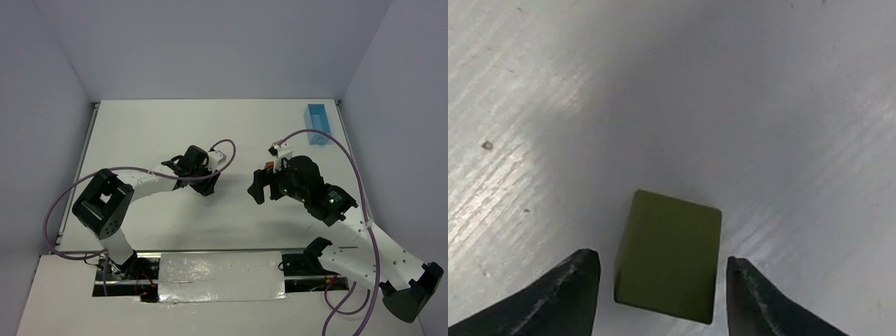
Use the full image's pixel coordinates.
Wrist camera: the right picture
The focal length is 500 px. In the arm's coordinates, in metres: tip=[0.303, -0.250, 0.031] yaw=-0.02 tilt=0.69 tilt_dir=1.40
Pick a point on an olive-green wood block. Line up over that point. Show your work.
Olive-green wood block: pixel (669, 258)
Where the gripper would land: (658, 266)
Gap right in the image ≈ 0.004 m
Gap up in the image ≈ 0.002 m
Image right, in the arm's axes = (cos(yaw), sin(yaw)) = (cos(-0.02), sin(-0.02)) = (1.000, -0.020)
Image up, in the arm's axes = (-sin(yaw), cos(yaw)) = (0.020, 1.000)
Move = gap right × image right + gap up × image up = 0.004 × (1.000, -0.020) + 0.002 × (0.020, 1.000) = (0.004, 0.002) m
New position = tip + move = (0.303, -0.250) + (0.004, 0.002) = (0.307, -0.248) m
Length of the move = √(0.004² + 0.002²) = 0.004 m
Already lined up (within 0.02 m)? 0.004 < 0.02, so yes
